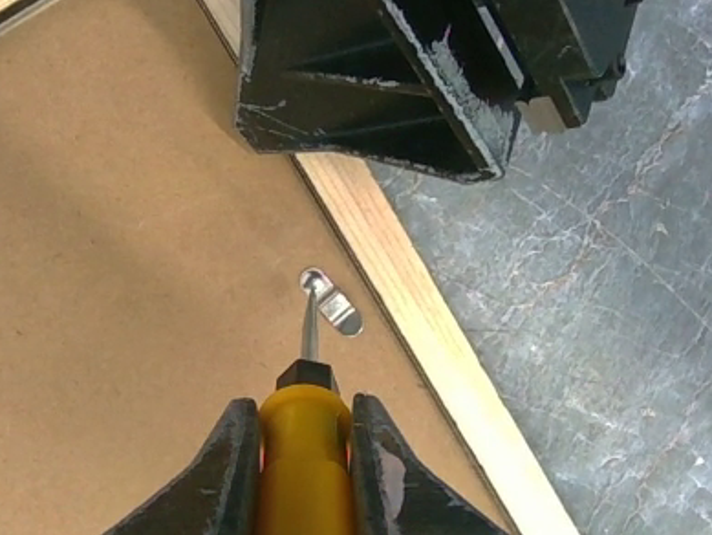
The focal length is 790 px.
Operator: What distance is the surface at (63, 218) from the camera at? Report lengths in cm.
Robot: approx. 21.2 cm
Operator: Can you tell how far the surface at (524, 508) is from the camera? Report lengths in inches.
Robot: approx. 8.9 in
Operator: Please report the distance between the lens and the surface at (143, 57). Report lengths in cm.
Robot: approx. 21.3 cm
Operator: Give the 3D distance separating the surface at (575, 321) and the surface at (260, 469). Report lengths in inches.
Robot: approx. 6.3 in
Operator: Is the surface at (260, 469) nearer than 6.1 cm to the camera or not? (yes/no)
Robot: no
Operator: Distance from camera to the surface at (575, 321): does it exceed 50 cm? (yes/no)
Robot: no
